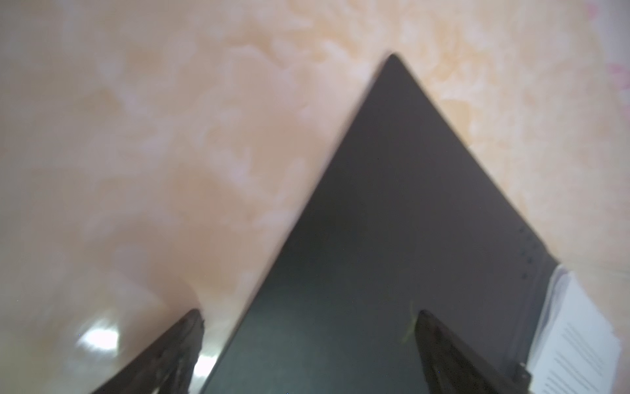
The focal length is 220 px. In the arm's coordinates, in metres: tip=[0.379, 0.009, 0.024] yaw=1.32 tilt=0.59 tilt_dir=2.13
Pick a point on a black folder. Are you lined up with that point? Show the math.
Black folder: pixel (410, 237)
Going straight down, the gripper lands at: (292, 305)
Error right in the picture: about 0.081 m
Error up in the picture: about 0.024 m
Picture right, in the arm's axes = (cos(yaw), sin(yaw)) = (cos(1.32), sin(1.32)) = (0.248, 0.969)
Picture up, in the arm's axes = (-sin(yaw), cos(yaw)) = (-0.969, 0.248)
Move = error right * picture right + error up * picture up = 0.081 * (0.248, 0.969) + 0.024 * (-0.969, 0.248) = (-0.003, 0.084) m
New position = tip + move = (0.379, 0.009) + (-0.003, 0.084) = (0.376, 0.093) m
Length of the move = sqrt((-0.003)^2 + 0.084^2) = 0.084 m
Lined up (within 0.02 m)? 0.084 >= 0.02, so no
